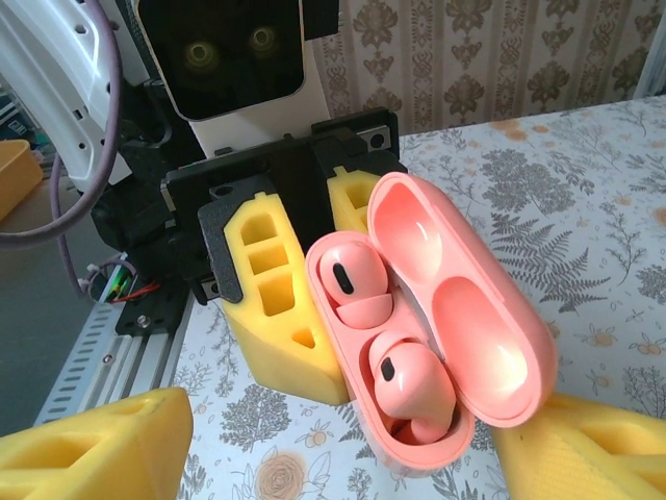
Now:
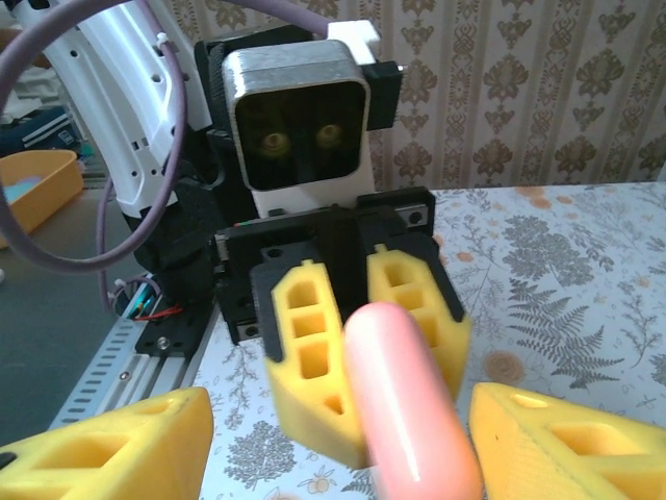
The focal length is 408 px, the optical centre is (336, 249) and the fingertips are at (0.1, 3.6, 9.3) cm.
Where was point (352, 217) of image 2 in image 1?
[306, 143]
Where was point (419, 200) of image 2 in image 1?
[380, 121]
